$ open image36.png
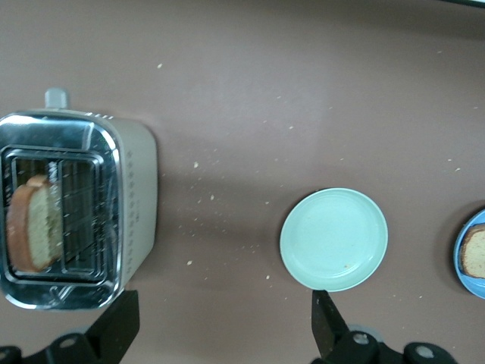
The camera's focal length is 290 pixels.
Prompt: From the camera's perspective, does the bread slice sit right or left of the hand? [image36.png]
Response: Left.

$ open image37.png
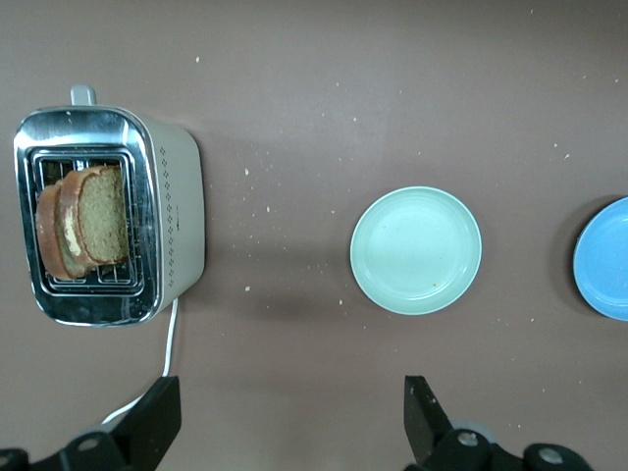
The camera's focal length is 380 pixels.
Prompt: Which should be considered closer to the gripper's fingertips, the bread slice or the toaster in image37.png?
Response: The bread slice.

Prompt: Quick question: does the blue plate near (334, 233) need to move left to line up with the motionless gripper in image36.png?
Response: Yes.

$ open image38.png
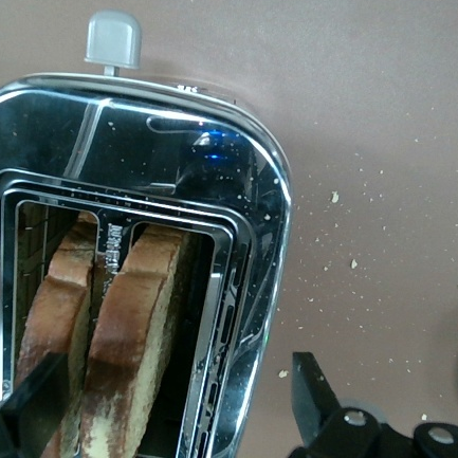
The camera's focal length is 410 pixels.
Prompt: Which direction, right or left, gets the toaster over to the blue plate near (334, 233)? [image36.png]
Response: Right.

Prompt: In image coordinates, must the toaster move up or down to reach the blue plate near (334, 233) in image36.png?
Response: Down.

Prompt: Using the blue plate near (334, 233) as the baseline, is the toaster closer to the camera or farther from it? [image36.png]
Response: Closer.

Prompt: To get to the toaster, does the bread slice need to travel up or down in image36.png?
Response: Up.

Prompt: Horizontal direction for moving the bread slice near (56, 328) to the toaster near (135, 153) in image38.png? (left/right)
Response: Right.

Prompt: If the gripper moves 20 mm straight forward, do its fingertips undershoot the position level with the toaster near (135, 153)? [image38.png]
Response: No.

